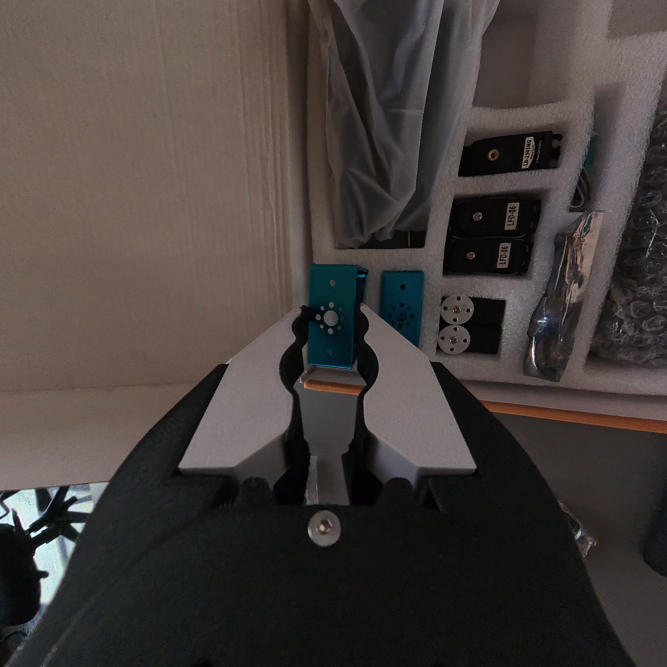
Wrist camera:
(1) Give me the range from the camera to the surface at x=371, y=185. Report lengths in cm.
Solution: 16.5 cm.
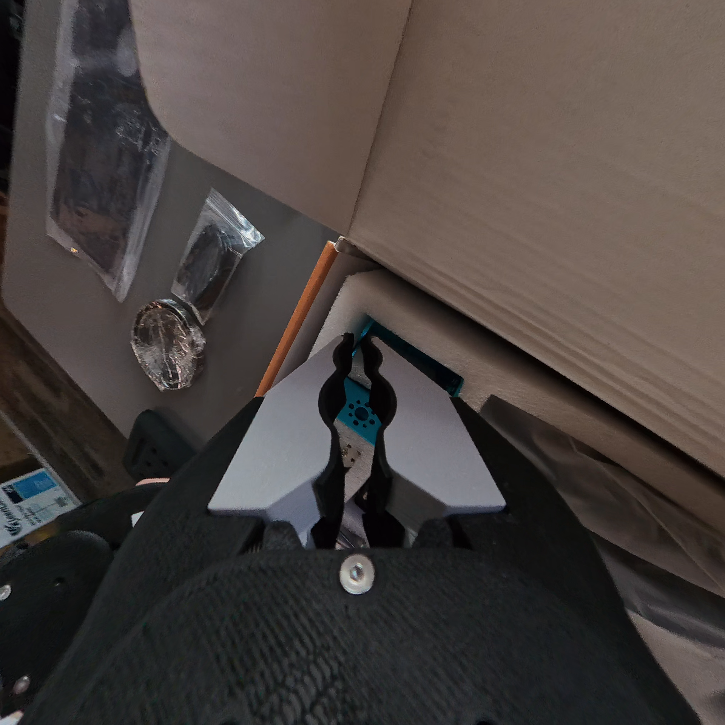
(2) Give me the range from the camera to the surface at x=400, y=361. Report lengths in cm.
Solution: 11.2 cm.
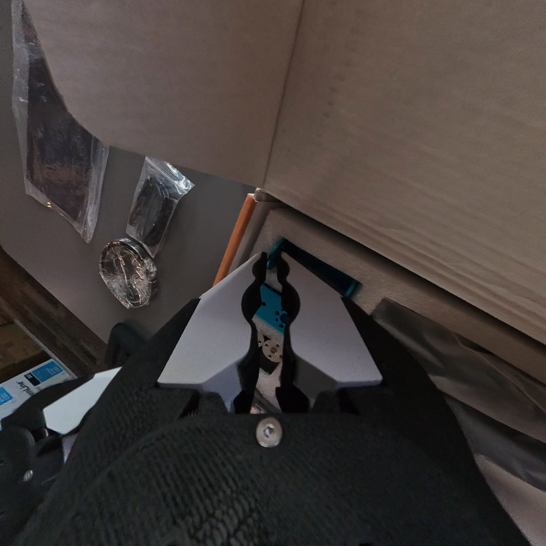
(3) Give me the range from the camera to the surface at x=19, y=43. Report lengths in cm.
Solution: 27.9 cm.
